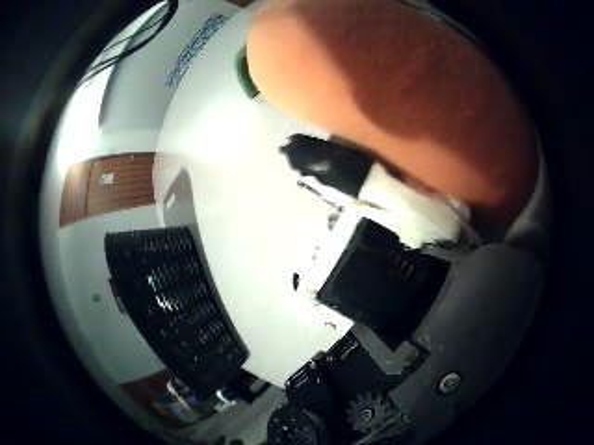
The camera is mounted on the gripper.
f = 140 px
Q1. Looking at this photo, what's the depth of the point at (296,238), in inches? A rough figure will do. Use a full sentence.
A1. In camera coordinates, the point at (296,238) has a depth of 3 in.

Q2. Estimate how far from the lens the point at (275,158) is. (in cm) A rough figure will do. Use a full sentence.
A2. Measured from the camera, the point at (275,158) is 9 cm away.

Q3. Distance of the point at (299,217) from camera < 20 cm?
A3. Yep.

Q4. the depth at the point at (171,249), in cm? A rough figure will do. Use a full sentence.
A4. Measured from the camera, the point at (171,249) is 16 cm away.

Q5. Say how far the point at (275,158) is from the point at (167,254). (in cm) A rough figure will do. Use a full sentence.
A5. From the point at (275,158) to the point at (167,254) it is 20 cm.

